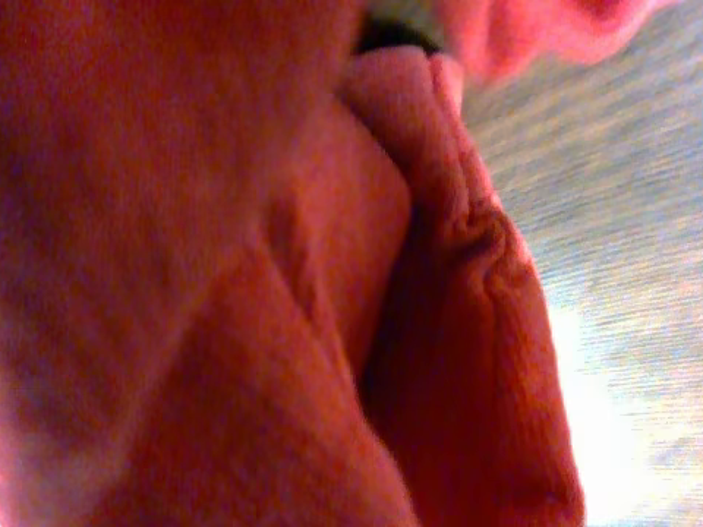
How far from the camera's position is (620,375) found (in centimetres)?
9.3

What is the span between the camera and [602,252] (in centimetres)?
7.5

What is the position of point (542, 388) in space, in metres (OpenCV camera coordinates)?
(0.027, 0.017, 0.066)

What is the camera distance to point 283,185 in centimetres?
6.1

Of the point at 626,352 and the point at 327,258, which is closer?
the point at 327,258

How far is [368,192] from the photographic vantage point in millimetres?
69

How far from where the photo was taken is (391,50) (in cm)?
6.4

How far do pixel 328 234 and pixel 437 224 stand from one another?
0.017 meters

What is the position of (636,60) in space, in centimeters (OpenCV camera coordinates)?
(3.3, -2.4, 5.5)

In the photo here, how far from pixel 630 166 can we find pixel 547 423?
0.037 m

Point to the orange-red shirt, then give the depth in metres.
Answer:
[175,293], 0.056 metres

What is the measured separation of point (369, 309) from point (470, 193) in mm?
23

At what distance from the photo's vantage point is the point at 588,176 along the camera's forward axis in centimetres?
6.7

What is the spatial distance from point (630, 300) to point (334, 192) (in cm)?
5.4

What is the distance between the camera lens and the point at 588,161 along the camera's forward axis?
0.065 metres

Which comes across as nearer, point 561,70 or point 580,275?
point 561,70

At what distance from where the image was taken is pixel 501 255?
2.74 inches

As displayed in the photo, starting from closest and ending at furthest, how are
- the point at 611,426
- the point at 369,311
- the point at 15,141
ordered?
the point at 15,141
the point at 369,311
the point at 611,426
